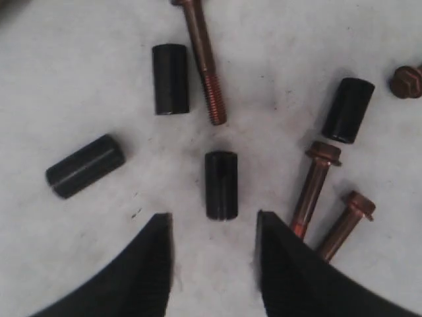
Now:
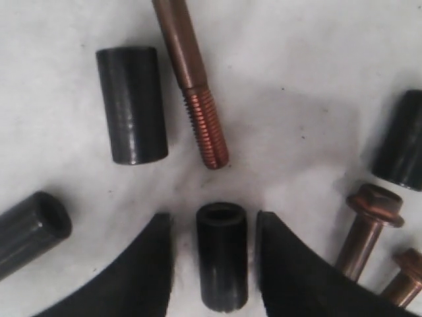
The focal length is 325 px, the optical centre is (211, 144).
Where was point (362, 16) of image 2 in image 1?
[311, 33]
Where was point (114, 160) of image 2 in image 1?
[156, 114]
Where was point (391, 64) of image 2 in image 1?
[331, 63]
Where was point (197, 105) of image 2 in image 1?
[208, 83]
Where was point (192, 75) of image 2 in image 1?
[206, 63]
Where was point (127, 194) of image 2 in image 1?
[161, 141]
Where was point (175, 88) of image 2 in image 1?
[194, 73]
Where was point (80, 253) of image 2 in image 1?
[128, 180]
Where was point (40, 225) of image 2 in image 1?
[112, 150]
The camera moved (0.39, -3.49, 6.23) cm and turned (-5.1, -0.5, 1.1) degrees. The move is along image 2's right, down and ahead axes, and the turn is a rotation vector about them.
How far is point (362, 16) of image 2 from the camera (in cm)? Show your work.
In image 1: (311, 33)
Lens distortion: small
Without the rotation = (311, 33) rotated by (5.1, 0.5, -1.1) degrees = (315, -3)
Disparity in x = 315 - 362 = -47 px
Pixels from centre = 315 - 211 = 104 px
Depth = (focal length · move right - pixels from centre · move ahead) / disparity = (325 · 0.39 - 104 · 6.23) / (-47) = (126.75 - 647.92) / (-47) = -521.17 / (-47) = 11.1 cm
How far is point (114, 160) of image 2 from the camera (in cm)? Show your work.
In image 1: (156, 114)
Lens distortion: small
Without the rotation = (156, 114) rotated by (5.1, 0.5, -1.1) degrees = (157, 86)
Disparity in y = 86 - 160 = -74 px
Pixels from centre = 86 - 144 = -58 px
Depth = (focal length · move down - pixels from centre · move ahead) / disparity = (325 · (-3.49) - (-58) · 6.23) / (-74) = (-1134.25 - (-361.34)) / (-74) = -772.91 / (-74) = 10.4 cm
